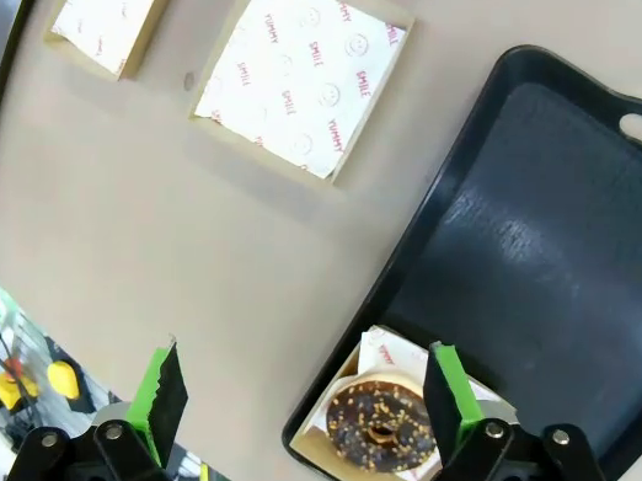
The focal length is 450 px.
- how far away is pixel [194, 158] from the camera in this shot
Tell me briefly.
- Seen from the camera, pixel [194, 158] lies at a depth of 0.372 m.
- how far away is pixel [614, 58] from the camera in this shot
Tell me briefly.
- Seen from the camera, pixel [614, 58] lies at a depth of 0.264 m.
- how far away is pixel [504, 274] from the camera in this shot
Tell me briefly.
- Seen from the camera, pixel [504, 274] lies at a depth of 0.316 m.
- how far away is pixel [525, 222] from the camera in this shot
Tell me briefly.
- Seen from the camera, pixel [525, 222] lies at a depth of 0.304 m.
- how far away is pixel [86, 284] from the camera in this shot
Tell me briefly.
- Seen from the camera, pixel [86, 284] lies at a depth of 0.439 m.
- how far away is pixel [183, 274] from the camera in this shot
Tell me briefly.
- Seen from the camera, pixel [183, 274] lies at a depth of 0.399 m.
